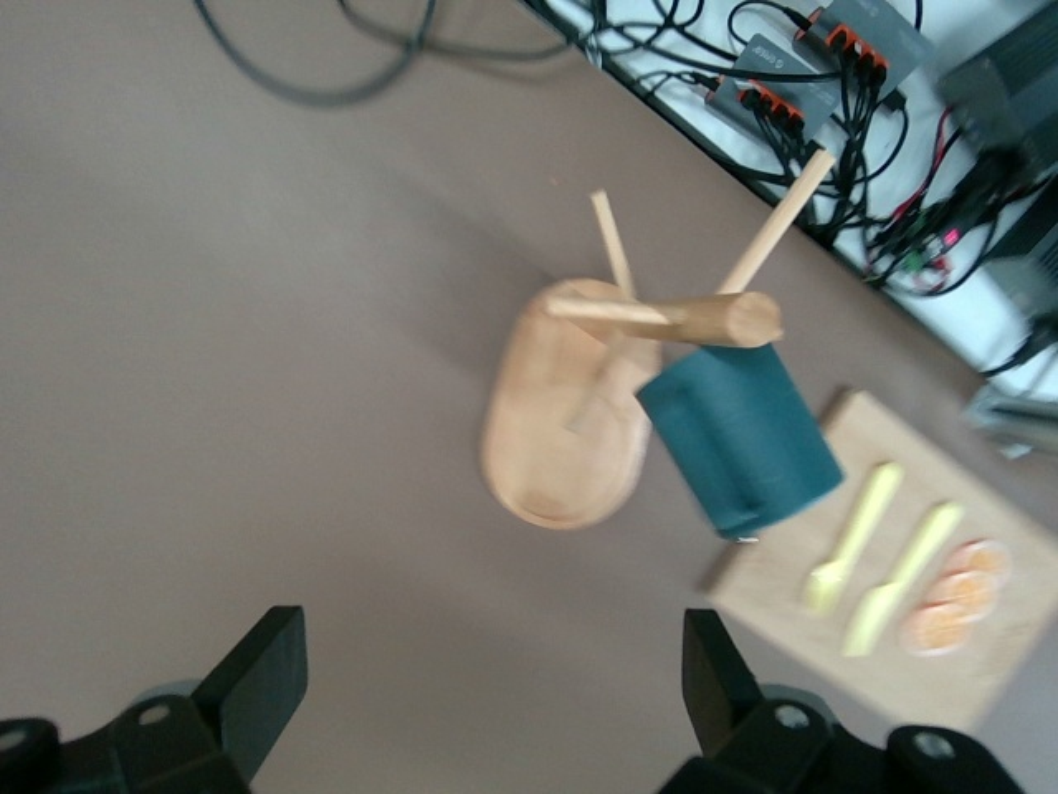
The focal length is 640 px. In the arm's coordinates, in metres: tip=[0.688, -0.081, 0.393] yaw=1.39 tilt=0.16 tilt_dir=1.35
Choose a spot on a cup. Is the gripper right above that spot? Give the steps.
Cup: pixel (739, 442)
Going straight down, the gripper lands at: (447, 435)
Offset right in the image: about 0.134 m
Offset up in the image: about 0.027 m
Image right, in the arm's axes = (cos(yaw), sin(yaw)) = (cos(1.39), sin(1.39)) = (0.180, 0.984)
Image up, in the arm's axes = (-sin(yaw), cos(yaw)) = (-0.984, 0.180)
Move = offset right * image right + offset up * image up = 0.134 * (0.180, 0.984) + 0.027 * (-0.984, 0.180) = (-0.002, 0.137) m
Goal = tip + move = (0.688, -0.081) + (-0.002, 0.137) = (0.686, 0.056) m
Distance to move = sqrt((-0.002)^2 + 0.137^2) = 0.137 m
Lined up (within 0.02 m)? 0.137 >= 0.02, so no
